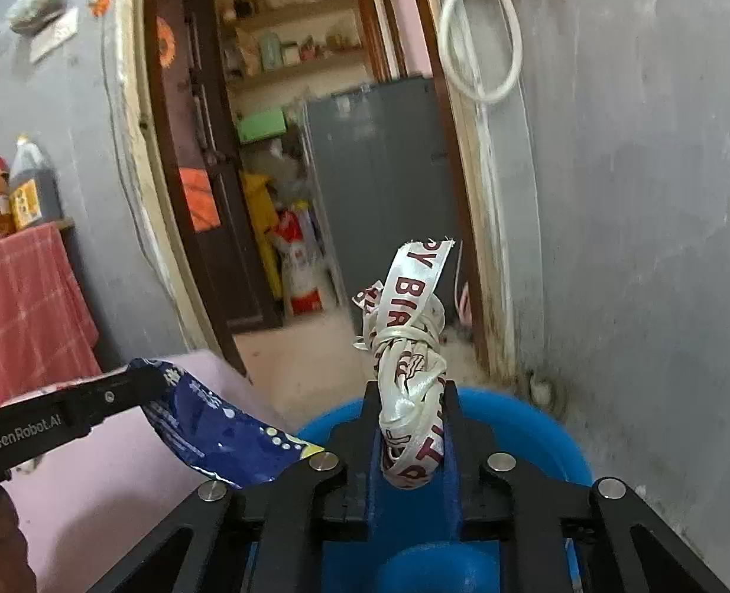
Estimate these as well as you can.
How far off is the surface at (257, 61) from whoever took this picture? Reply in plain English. The surface at (257, 61) appears at a camera distance of 64.2 inches.
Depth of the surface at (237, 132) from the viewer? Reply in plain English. Measured from the camera, the surface at (237, 132) is 63.2 inches away.
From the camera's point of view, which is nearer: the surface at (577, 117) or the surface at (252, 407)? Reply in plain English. Between the surface at (577, 117) and the surface at (252, 407), the one that comes first in depth is the surface at (252, 407).
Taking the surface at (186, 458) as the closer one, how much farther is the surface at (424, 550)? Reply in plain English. The range offset of the surface at (424, 550) beyond the surface at (186, 458) is 10.1 inches.
